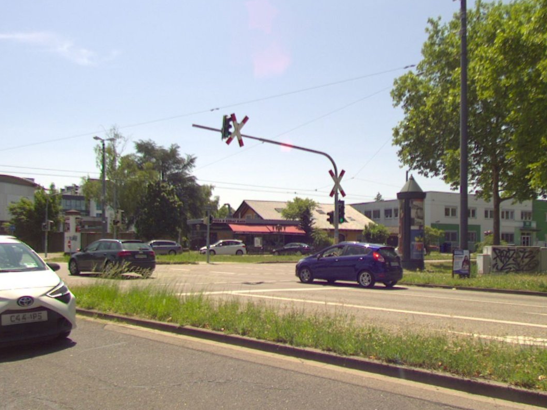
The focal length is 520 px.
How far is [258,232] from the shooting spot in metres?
72.6

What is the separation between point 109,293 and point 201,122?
11.4m

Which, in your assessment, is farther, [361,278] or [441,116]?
[441,116]

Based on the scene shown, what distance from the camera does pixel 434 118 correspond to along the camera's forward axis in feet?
106

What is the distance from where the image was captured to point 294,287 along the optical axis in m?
15.1

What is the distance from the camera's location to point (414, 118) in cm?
3318

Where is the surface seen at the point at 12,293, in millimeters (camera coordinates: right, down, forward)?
(-3681, 1221, 7490)

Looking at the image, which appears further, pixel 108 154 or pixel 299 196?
pixel 299 196

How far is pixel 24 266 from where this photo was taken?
26.5 feet

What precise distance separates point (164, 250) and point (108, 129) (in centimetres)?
4314

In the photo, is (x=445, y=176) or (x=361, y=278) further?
(x=445, y=176)

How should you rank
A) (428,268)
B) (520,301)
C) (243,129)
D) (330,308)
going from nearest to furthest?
(330,308) < (520,301) < (428,268) < (243,129)

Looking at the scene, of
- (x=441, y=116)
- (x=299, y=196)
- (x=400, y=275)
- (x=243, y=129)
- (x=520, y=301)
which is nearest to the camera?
(x=520, y=301)

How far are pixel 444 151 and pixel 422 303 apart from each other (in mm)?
22075

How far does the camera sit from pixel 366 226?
6938 centimetres

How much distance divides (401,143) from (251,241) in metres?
32.8

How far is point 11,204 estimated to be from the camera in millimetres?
59582

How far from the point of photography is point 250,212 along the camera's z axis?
7780 cm

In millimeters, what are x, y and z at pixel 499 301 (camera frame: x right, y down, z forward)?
(5344, 2201, 11882)

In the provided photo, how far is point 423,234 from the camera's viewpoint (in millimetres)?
29761

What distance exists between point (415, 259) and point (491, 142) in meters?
19.3

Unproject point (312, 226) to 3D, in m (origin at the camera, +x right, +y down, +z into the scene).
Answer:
(5.08, 2.76, 66.92)

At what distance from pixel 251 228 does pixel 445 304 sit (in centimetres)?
5114
